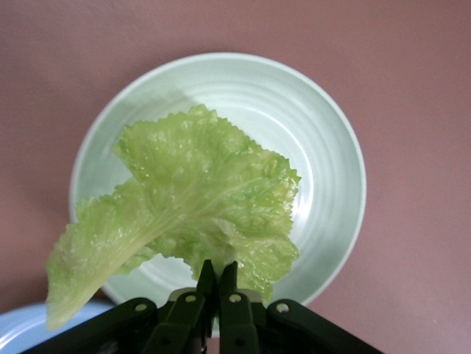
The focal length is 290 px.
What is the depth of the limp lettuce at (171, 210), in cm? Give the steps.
Real size: about 12.2 cm
Edges: (68, 225), (295, 193)
Size in the image = sqrt((295 - 68)^2 + (225 - 193)^2) = 229 px
Depth = focal length * real size / size in the image = 290 * 12.2 / 229 = 15.4 cm
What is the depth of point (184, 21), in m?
0.185
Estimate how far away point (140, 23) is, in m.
0.181
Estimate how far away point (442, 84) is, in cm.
22.9
